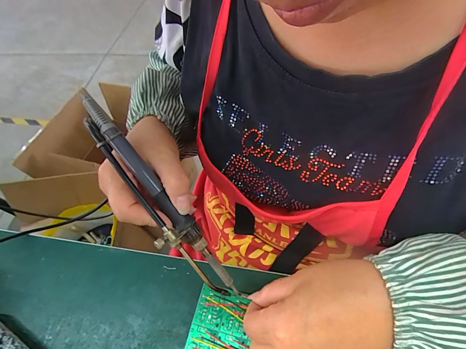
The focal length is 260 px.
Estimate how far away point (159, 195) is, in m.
0.207
